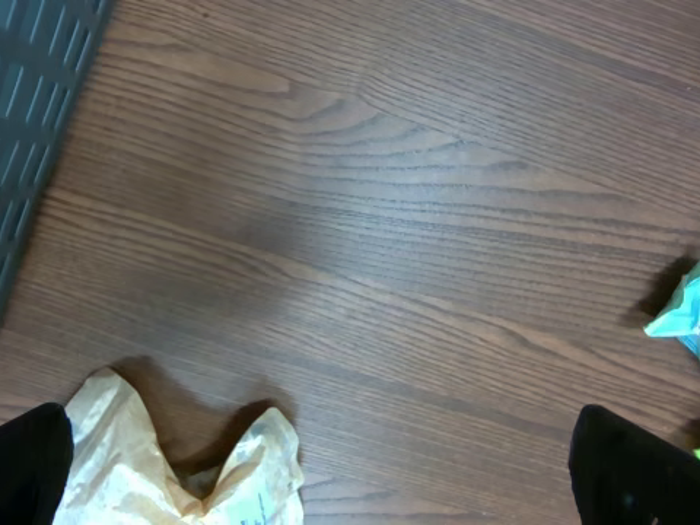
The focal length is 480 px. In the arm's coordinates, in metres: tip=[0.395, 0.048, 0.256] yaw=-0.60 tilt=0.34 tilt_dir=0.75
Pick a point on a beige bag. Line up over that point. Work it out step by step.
Beige bag: pixel (123, 487)
Going straight down, the gripper lands at: (285, 264)
Offset right in the picture: about -0.110 m
Offset up in the picture: about -0.143 m
Picture right, in the arm's axes = (cos(yaw), sin(yaw)) = (cos(-0.60), sin(-0.60)) = (0.825, -0.565)
Picture up, in the arm's axes = (-sin(yaw), cos(yaw)) = (0.565, 0.825)
Move = offset right * picture right + offset up * picture up = -0.110 * (0.825, -0.565) + (-0.143) * (0.565, 0.825) = (-0.172, -0.056) m
Target = tip + move = (0.395, 0.048) + (-0.172, -0.056) = (0.223, -0.008) m
Length of the move = sqrt((-0.172)^2 + (-0.056)^2) = 0.181 m
Lined up already (within 0.02 m)? 0.181 >= 0.02, so no
